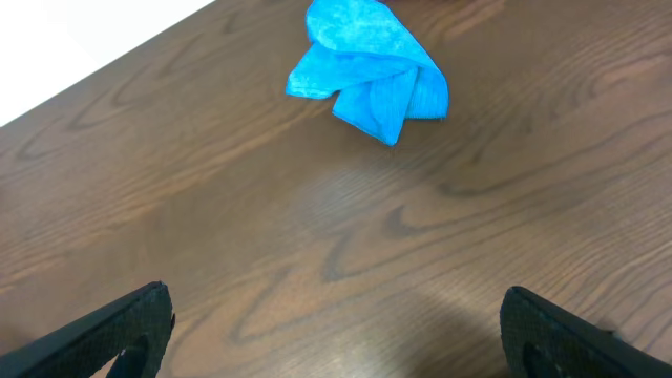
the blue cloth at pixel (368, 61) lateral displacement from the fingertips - 0.045 meters to the right.
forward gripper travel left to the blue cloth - 0.430 meters.
